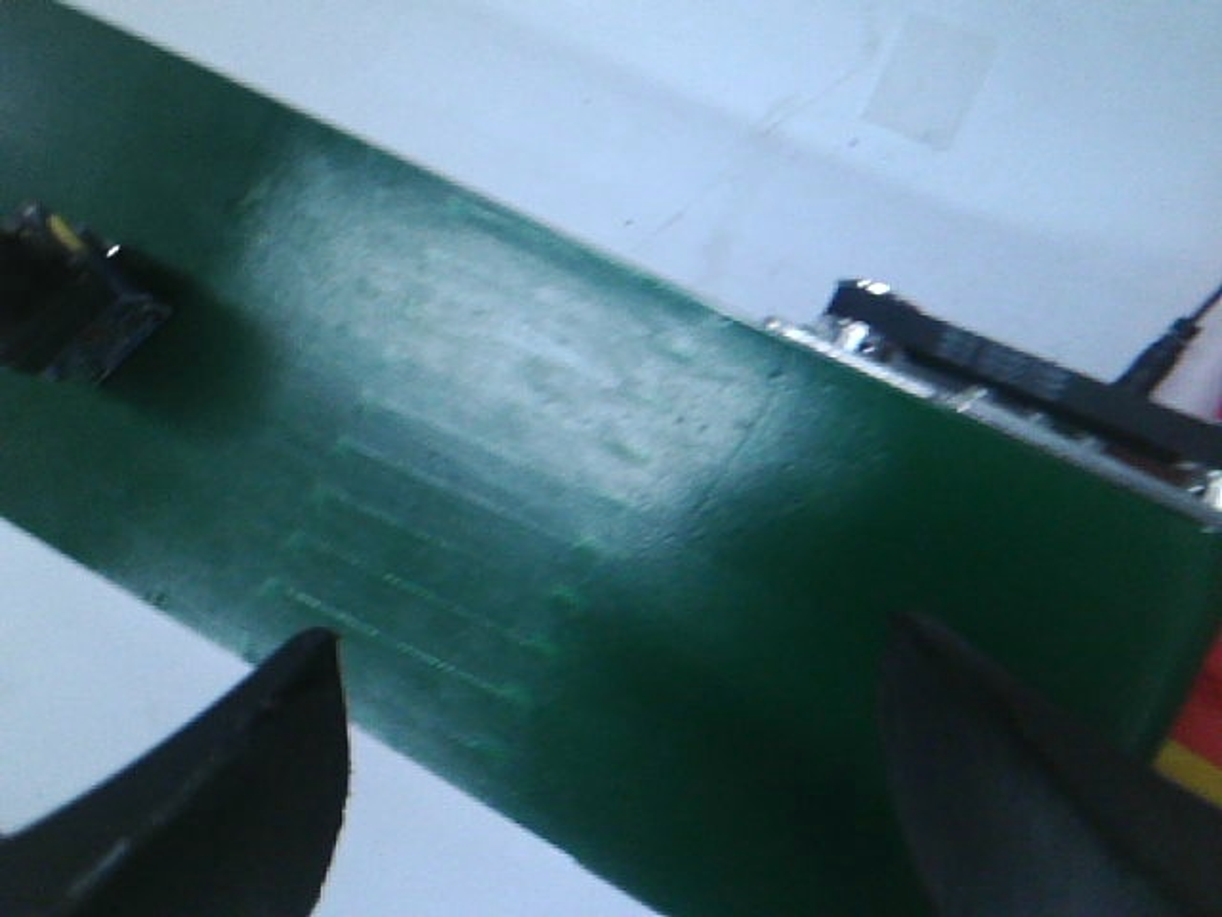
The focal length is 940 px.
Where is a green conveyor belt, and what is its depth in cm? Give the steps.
Pixel: (608, 533)
Edge pixels: (408, 752), (627, 270)
Size in the image = sqrt((627 - 408)^2 + (752 - 270)^2) = 529 px
Physical size ≈ 13.9 cm
Depth = focal length * physical size / size in the image = 940 * 13.9 / 529 = 24.7 cm
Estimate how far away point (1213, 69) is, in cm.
29.4
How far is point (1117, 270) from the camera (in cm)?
29.4
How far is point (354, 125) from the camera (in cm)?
33.7
